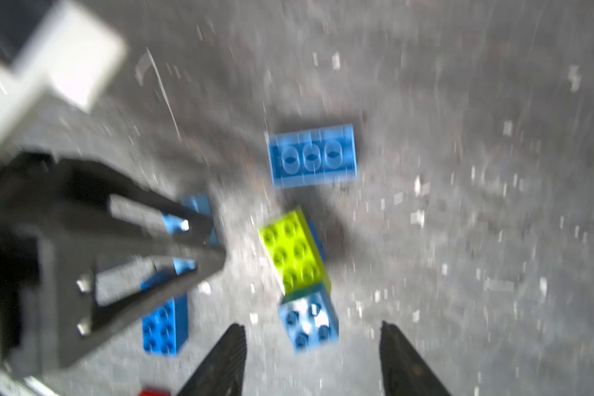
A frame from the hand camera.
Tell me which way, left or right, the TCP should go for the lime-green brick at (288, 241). Left.
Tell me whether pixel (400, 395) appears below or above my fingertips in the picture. Below.
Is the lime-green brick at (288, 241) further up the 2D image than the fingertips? Yes.
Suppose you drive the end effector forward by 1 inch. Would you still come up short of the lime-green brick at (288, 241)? Yes.
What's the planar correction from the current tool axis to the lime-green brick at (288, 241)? Left 0.022 m; down 0.034 m.
